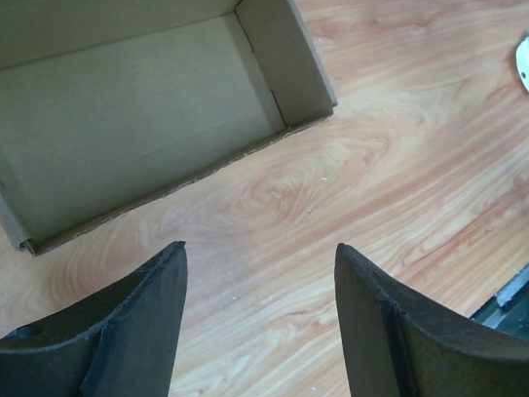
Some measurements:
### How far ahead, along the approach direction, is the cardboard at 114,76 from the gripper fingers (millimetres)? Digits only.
127

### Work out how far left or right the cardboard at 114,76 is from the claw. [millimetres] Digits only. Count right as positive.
-85

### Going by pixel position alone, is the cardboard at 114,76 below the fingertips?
no

